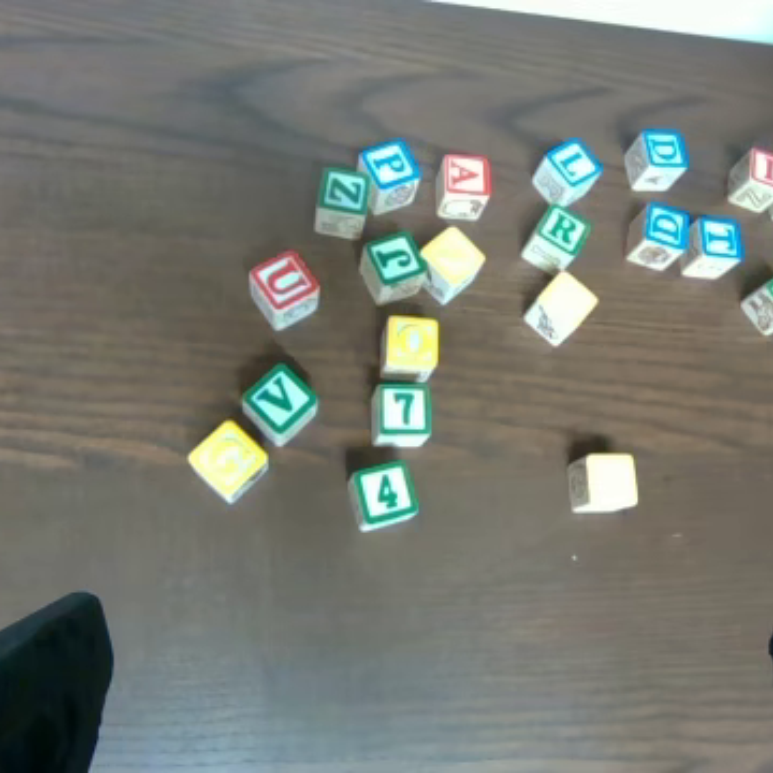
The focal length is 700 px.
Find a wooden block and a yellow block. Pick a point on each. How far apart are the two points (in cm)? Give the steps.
Wooden block: pixel (228, 460), depth ≈ 36.4 cm
Yellow block: pixel (411, 331), depth ≈ 40.7 cm
Difference across the image ≈ 11.7 cm
Depth difference = 40.7 - 36.4 = 4.3 cm
Distance = √(difference across the image² + depth difference²) = √(11.7² + 4.3²) = 12.5 cm
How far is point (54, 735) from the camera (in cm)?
8.6
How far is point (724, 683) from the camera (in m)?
0.42
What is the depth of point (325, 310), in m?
0.43
